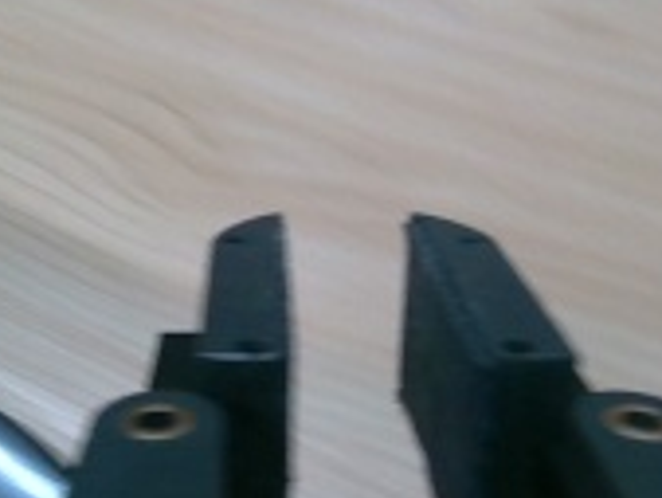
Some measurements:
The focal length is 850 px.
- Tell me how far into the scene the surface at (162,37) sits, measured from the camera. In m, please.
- The camera is separated from the surface at (162,37) by 0.298 m.
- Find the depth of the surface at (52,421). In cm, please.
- In this image, the depth of the surface at (52,421) is roughly 19.8 cm.
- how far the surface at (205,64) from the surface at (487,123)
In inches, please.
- The distance separating the surface at (205,64) and the surface at (487,123) is roughly 3.8 in.
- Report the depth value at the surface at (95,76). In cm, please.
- The depth of the surface at (95,76) is 28.6 cm.
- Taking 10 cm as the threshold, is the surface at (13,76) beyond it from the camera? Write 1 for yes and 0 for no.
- 1
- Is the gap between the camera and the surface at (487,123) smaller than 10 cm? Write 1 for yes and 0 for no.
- 0
